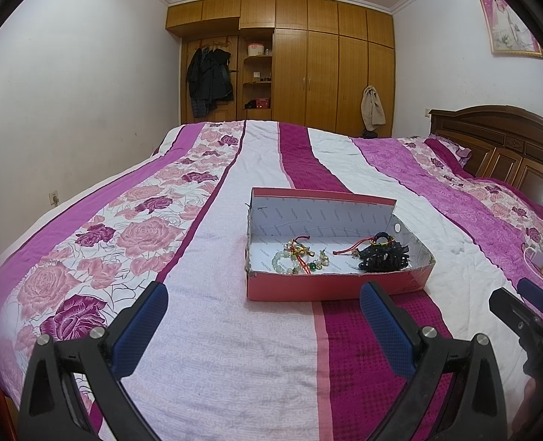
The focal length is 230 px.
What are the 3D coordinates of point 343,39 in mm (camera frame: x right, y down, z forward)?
(925, -2219, 1993)

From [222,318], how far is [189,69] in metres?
3.473

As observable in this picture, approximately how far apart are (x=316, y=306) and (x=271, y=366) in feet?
0.321

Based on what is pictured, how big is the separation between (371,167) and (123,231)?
1.013 meters

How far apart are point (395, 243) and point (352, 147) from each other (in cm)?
102.4

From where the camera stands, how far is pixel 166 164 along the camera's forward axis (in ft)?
2.678

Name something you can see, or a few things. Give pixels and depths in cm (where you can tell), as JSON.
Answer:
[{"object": "headboard", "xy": [492, 142]}, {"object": "bead bracelet", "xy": [294, 261]}, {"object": "open box", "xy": [324, 288], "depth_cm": 24.8}, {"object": "wardrobe", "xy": [324, 72], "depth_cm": 222.2}, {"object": "bed", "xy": [229, 354], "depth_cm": 18.9}]

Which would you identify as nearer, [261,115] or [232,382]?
[232,382]

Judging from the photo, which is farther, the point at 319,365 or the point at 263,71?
the point at 263,71

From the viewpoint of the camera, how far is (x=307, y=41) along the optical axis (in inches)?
80.38

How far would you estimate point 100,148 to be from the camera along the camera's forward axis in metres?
1.445

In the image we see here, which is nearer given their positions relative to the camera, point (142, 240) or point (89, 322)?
point (89, 322)

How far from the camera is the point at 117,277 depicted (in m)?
0.259

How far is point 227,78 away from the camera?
8.666 ft

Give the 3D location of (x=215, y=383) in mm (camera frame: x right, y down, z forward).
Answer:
(-48, 147, 159)

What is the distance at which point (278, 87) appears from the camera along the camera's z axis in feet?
7.654

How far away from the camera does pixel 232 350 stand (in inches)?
7.62

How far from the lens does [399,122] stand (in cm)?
228.5
